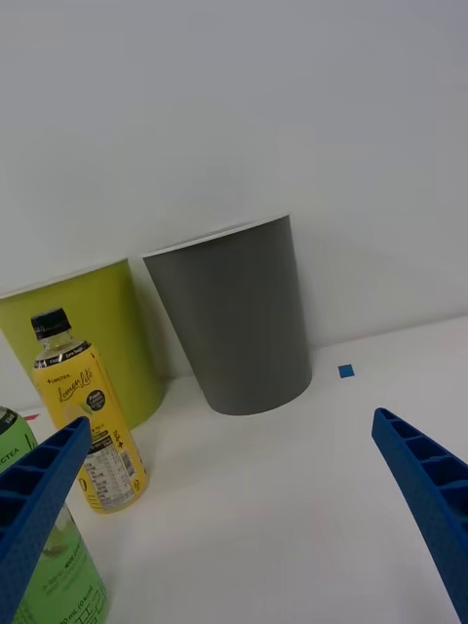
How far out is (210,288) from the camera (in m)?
0.433

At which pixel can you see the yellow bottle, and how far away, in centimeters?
[104, 421], 36.4 centimeters

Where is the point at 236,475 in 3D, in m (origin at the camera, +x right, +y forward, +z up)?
(0.004, 0.384, -0.164)

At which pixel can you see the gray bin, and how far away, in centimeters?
[240,322], 44.9 centimeters

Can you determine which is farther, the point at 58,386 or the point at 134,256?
the point at 134,256

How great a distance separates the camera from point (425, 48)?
0.500 metres

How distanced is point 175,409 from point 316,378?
20.8 cm

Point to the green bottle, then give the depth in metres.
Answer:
(44, 575), 0.236 metres

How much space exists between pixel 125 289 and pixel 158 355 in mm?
178

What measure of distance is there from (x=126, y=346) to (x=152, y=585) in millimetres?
298

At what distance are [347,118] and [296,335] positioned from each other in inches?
12.46

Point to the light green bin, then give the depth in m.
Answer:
(94, 332), 0.486 m

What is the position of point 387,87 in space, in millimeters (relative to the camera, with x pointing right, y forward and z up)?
(211, 517, 309)

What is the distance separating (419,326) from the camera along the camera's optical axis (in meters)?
0.613

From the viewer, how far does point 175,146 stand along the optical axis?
1.862 ft

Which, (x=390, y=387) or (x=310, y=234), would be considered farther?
(x=310, y=234)

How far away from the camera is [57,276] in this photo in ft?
2.122

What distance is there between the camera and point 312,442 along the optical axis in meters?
0.403

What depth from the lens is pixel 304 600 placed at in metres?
0.247

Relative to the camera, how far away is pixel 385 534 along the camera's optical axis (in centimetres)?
27.6

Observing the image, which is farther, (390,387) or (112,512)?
(390,387)
